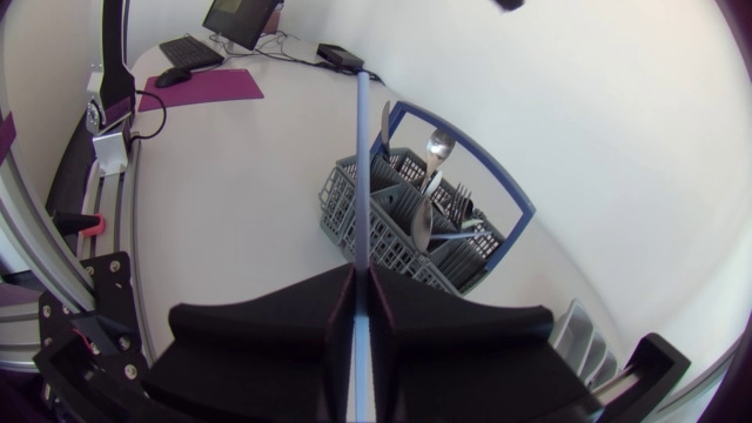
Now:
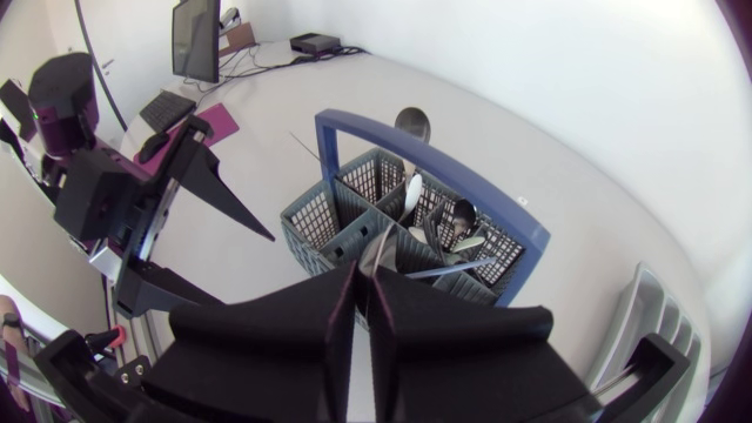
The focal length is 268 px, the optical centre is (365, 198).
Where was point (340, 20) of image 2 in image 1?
[370, 45]
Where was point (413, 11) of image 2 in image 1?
[439, 64]
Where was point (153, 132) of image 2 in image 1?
[172, 65]
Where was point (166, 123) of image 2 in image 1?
[190, 64]
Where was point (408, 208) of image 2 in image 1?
[429, 191]
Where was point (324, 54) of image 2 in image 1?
[346, 69]
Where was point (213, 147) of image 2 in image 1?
[237, 102]
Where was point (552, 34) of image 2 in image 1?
[544, 120]
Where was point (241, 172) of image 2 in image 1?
[263, 131]
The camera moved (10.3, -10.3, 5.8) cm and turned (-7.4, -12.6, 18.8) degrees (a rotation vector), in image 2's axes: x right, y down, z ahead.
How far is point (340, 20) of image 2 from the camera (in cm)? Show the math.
Same point in image 1: (370, 45)
Lens distortion: too large to triangulate
Estimated depth ≈ 93.4 cm
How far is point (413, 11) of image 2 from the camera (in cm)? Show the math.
Same point in image 1: (439, 64)
Lens distortion: too large to triangulate
Estimated depth ≈ 66.1 cm
